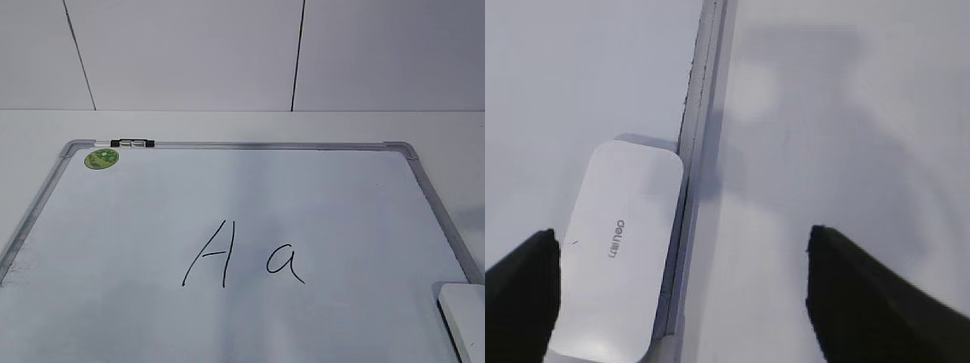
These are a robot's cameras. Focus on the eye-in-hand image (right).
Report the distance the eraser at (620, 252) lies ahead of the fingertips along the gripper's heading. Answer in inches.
4.5 in
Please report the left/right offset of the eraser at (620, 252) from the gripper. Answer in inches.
1.4 in left
